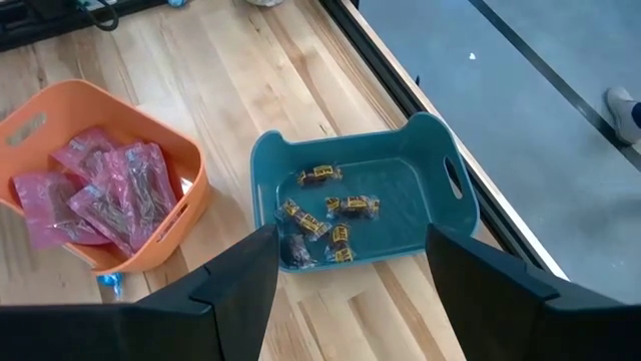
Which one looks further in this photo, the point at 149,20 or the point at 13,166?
the point at 149,20

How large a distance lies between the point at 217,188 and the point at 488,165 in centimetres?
130.1

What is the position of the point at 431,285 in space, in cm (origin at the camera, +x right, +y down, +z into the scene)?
(11.2, 11.2, 35.0)

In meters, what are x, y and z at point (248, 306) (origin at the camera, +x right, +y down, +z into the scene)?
(-0.018, 0.029, 0.074)

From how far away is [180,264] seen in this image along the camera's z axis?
34.7cm

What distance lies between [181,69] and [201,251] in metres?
0.261

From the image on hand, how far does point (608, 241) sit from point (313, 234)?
146.7 cm

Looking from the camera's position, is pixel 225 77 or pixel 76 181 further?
pixel 225 77

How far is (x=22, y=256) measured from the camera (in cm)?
34.2

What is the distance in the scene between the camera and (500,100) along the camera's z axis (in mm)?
1543

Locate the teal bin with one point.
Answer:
(440, 217)

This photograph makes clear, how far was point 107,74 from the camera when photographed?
0.444 meters

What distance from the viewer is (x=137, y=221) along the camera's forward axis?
336mm

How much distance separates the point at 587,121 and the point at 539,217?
599 millimetres

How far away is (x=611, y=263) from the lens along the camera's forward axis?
4.071 feet

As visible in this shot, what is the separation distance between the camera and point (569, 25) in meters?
1.780

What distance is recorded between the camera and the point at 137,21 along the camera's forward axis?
1.595 feet
